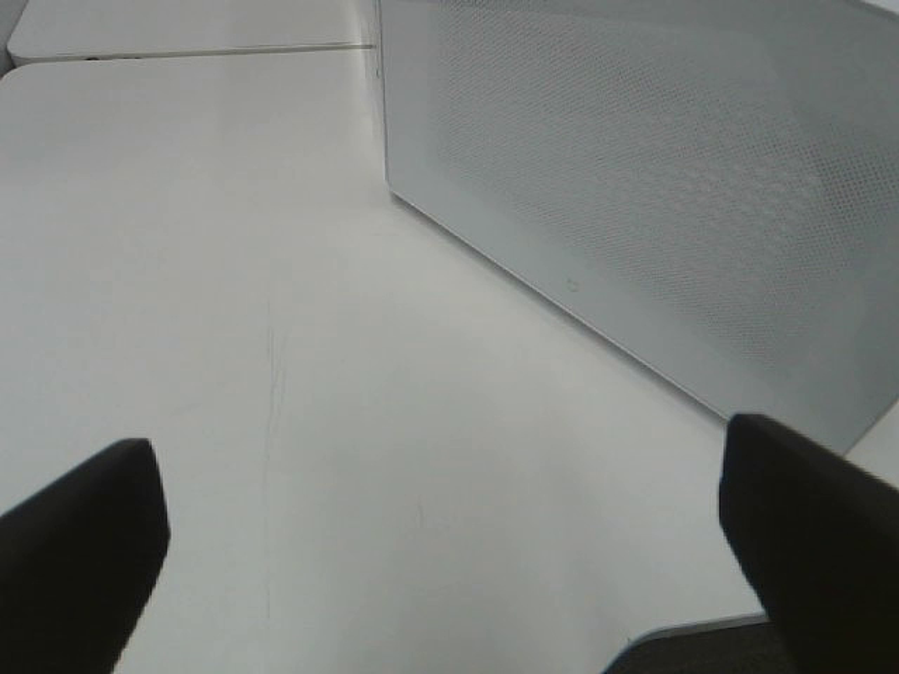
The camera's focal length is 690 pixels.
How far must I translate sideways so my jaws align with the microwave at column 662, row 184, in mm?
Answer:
113 mm to the right.
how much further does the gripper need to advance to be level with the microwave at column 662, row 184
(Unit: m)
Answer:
0.249 m.
